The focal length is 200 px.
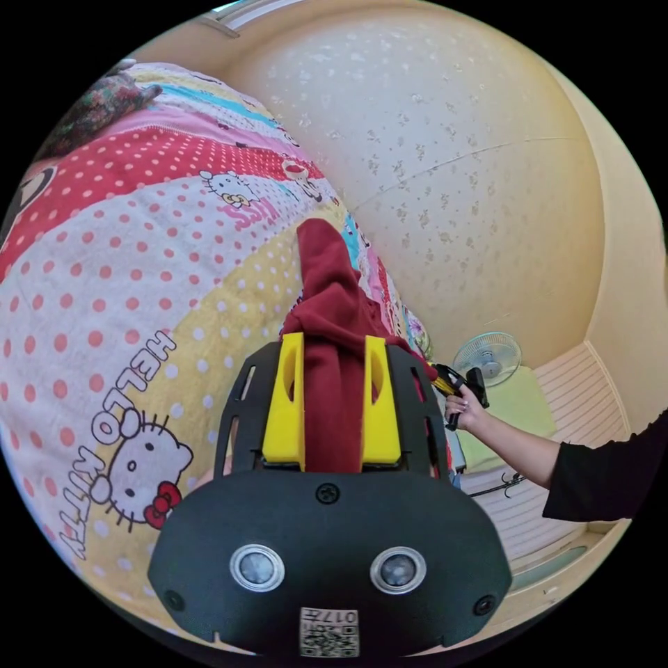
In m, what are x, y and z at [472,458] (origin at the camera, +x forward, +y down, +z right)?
(1.739, 1.390, 1.593)

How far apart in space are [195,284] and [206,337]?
0.173ft

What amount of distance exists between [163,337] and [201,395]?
0.172ft

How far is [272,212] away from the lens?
300 mm

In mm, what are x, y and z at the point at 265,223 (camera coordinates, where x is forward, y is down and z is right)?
(270, -189, -115)

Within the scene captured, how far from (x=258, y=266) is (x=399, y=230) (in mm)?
1348

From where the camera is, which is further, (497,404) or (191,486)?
(497,404)

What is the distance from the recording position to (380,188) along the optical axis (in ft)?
3.463

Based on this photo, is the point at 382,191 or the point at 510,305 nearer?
the point at 382,191

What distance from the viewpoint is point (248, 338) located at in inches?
7.33

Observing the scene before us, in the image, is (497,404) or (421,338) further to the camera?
(497,404)

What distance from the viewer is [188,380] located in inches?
4.68

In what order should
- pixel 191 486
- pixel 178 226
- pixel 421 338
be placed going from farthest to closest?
pixel 421 338, pixel 178 226, pixel 191 486

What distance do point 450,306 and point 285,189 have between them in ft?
5.538

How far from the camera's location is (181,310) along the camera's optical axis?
13.0cm

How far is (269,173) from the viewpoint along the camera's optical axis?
0.408 metres

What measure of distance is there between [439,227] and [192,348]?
159.4cm

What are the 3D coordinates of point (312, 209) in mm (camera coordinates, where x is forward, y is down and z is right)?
(567, -440, -82)

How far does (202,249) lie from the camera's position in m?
0.163

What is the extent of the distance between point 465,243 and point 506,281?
2.012 ft

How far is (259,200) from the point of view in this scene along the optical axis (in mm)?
277

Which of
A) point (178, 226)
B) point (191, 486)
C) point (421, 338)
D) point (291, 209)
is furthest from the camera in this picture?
point (421, 338)

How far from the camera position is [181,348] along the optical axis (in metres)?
0.122
